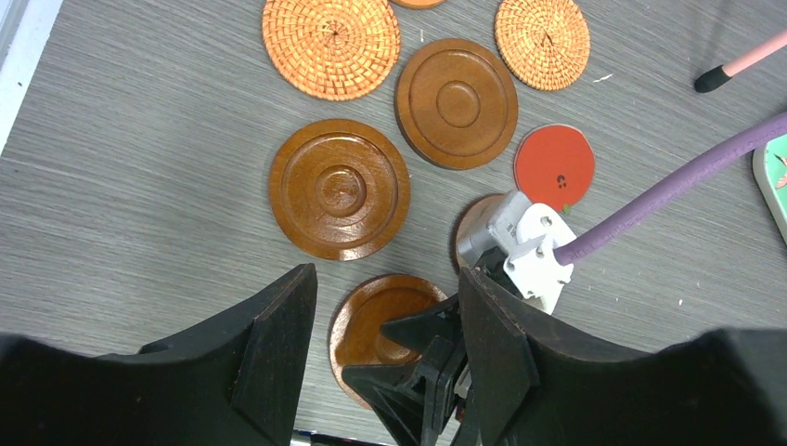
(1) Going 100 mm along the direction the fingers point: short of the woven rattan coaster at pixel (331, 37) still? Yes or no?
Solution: yes
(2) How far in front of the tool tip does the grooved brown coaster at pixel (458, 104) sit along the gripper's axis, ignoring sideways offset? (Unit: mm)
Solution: 213 mm ahead.
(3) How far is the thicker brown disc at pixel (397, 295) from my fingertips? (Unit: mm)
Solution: I estimate 176 mm.
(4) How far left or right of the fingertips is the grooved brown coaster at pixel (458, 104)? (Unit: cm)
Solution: I'd say 5.9 cm to the right.
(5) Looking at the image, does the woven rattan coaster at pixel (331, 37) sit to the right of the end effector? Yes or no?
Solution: no
